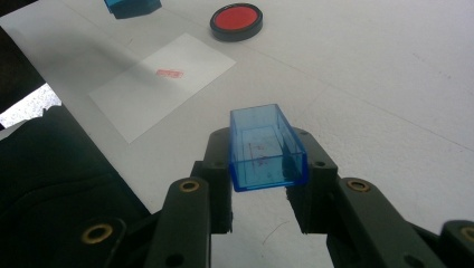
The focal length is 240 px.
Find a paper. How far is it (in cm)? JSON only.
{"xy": [142, 95], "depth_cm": 27.4}
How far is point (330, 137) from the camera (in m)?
0.21
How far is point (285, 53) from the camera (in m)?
0.28
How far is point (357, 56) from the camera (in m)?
0.26
